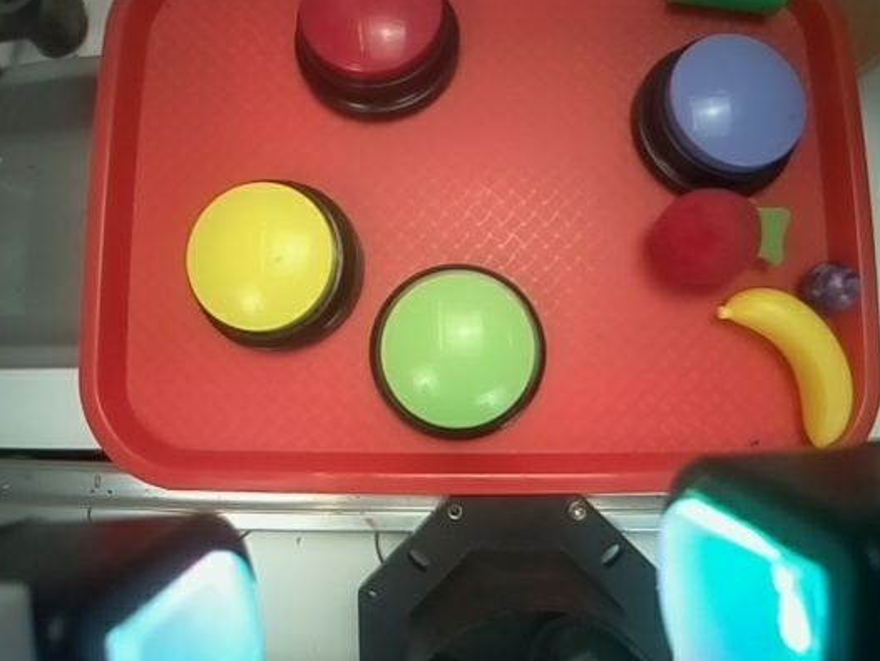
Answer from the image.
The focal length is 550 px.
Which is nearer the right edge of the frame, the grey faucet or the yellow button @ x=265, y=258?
the yellow button

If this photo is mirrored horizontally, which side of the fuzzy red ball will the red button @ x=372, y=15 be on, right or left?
right

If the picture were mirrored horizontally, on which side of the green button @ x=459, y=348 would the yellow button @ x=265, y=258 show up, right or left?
right

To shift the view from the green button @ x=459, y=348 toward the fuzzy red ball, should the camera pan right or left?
right

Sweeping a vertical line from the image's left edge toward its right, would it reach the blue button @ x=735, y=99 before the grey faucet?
no

